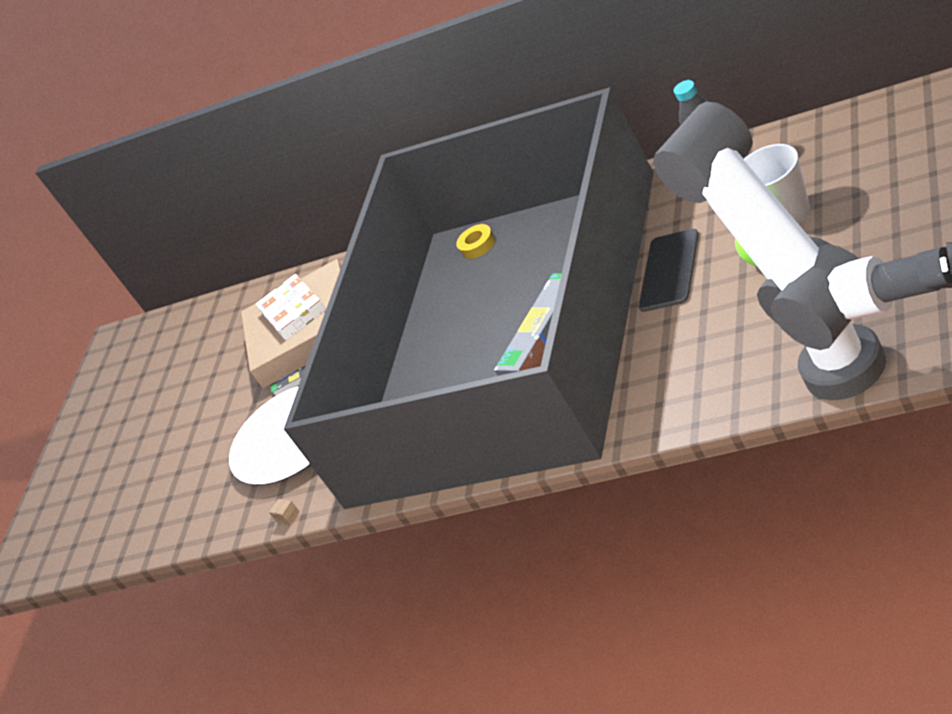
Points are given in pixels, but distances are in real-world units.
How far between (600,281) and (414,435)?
34.0cm

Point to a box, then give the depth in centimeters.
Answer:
(293, 310), 275.7 centimeters

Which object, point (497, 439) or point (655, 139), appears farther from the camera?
point (655, 139)

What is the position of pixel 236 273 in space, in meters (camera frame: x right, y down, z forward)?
(-0.444, -0.154, 3.247)

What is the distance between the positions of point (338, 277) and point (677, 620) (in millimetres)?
810

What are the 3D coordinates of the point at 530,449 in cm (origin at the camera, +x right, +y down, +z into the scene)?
(7.2, 12.2, 230.8)

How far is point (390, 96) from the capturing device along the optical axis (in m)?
2.92

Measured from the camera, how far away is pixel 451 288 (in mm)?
2735

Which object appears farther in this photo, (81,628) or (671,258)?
(81,628)

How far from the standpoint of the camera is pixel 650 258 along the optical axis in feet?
8.34

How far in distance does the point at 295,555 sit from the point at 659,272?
122.6 cm

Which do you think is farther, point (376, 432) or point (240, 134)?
point (240, 134)

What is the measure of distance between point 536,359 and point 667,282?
21.5cm

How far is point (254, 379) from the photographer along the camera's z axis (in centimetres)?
281.6

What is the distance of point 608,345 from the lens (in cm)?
239.8

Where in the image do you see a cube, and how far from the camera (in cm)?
(284, 511), 248.9 cm

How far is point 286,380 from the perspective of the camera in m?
2.75

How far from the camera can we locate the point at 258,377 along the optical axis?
274.7 cm

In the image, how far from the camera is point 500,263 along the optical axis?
8.930 ft
